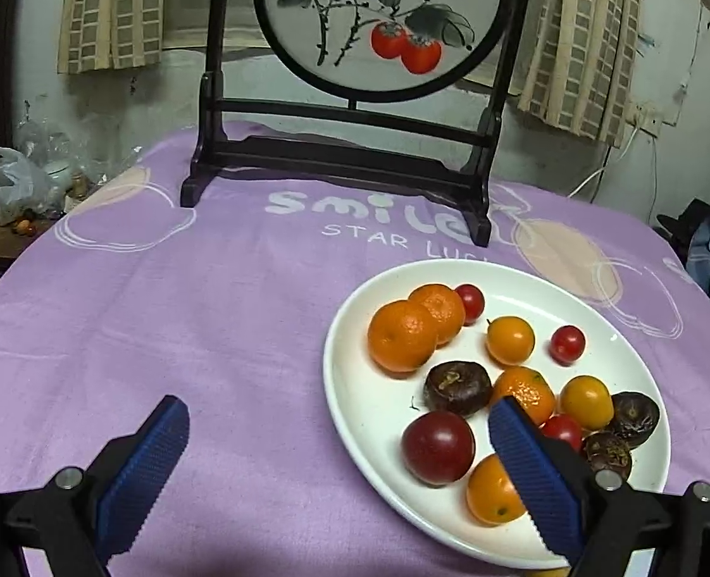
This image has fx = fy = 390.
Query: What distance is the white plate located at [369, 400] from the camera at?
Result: 0.228 m
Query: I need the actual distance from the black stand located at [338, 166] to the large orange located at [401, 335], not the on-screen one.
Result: 0.288 m
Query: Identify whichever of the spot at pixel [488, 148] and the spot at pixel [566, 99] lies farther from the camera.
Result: The spot at pixel [566, 99]
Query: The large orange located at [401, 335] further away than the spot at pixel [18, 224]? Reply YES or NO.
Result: NO
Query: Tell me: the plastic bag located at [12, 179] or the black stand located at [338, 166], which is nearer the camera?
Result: The black stand
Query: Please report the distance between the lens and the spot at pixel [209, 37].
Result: 0.355 m
